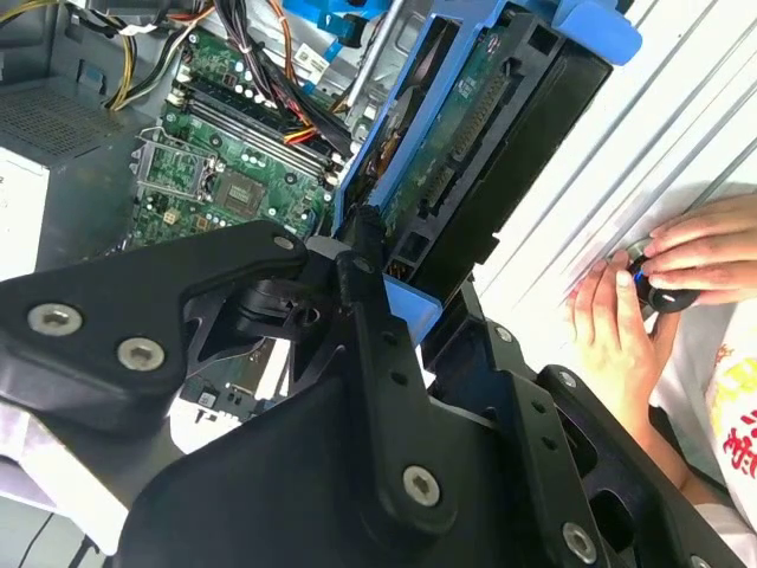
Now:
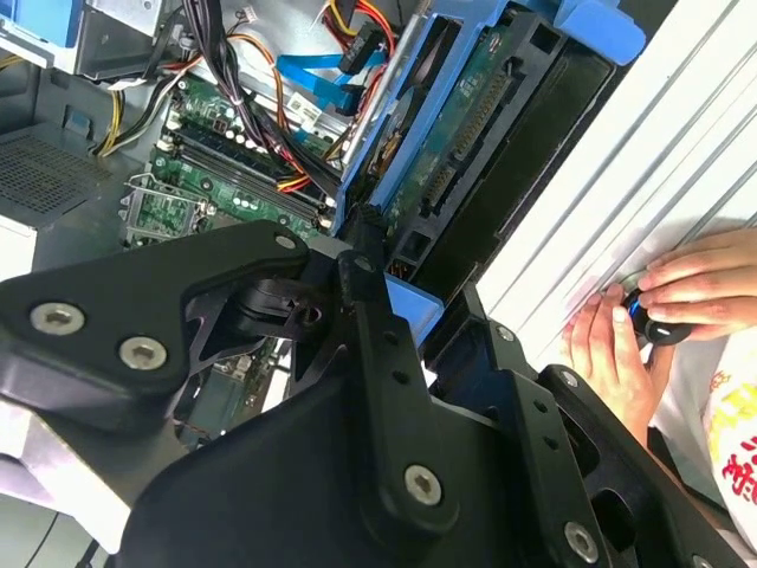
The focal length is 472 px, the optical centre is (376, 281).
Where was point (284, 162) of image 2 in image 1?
[292, 114]
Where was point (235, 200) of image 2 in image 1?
[244, 157]
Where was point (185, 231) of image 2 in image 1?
[193, 189]
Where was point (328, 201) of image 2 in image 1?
[334, 157]
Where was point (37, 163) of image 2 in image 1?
[51, 111]
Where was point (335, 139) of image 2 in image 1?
[341, 93]
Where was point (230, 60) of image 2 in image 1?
[239, 9]
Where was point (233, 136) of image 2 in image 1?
[242, 91]
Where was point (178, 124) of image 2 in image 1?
[188, 77]
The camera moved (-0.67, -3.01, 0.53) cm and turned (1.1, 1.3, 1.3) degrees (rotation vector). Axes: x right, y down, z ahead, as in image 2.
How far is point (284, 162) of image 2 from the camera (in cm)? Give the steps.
Same point in image 1: (292, 114)
Lens distortion: small
With the camera's turn undone = (292, 114) rotated by (-1.1, -1.3, -1.3) degrees = (278, 125)
Disparity in y = 125 - 162 = -37 px
Pixels from centre = 125 - 281 = -156 px
Depth = (focal length · move down - pixels from centre · move ahead) / disparity = (472 · (-3.01) - (-156) · 0.53) / (-37) = (-1420.72 - (-82.68)) / (-37) = -1338.04 / (-37) = 36.2 cm
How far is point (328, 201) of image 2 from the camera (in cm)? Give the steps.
Same point in image 1: (334, 157)
Lens distortion: small
With the camera's turn undone = (334, 157) rotated by (-1.1, -1.3, -1.3) degrees = (321, 167)
Disparity in y = 167 - 201 = -34 px
Pixels from centre = 167 - 281 = -114 px
Depth = (focal length · move down - pixels from centre · move ahead) / disparity = (472 · (-3.01) - (-114) · 0.53) / (-34) = (-1420.72 - (-60.42)) / (-34) = -1360.3 / (-34) = 40.0 cm
